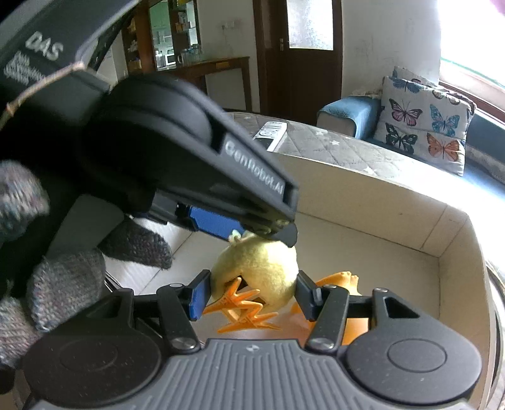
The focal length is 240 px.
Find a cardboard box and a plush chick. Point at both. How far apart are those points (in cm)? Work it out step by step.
Cardboard box: at (406, 242), depth ≈ 21.0 cm
Plush chick: at (256, 262), depth ≈ 11.6 cm
Offset across the image ≈ 16.2 cm
Depth offset = 21.0 − 11.6 = 9.4 cm
Distance = √(offset across the image² + depth offset²) = √(16.2² + 9.4²) = 18.7 cm
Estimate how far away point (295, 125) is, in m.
0.494
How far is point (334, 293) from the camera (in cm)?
8.9
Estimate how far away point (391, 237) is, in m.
0.218
